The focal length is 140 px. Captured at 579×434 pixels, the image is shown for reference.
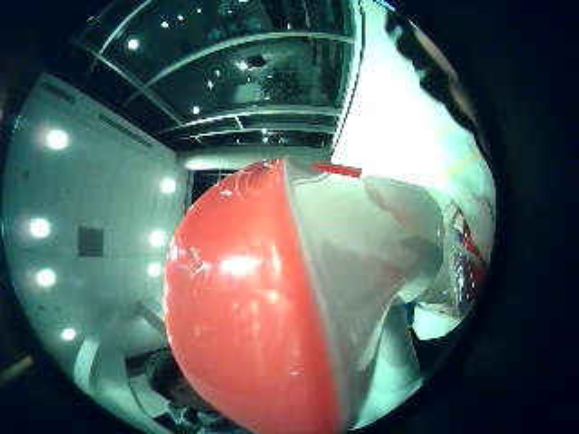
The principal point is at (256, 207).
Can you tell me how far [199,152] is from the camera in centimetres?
291.2

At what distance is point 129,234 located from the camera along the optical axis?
2.299 metres
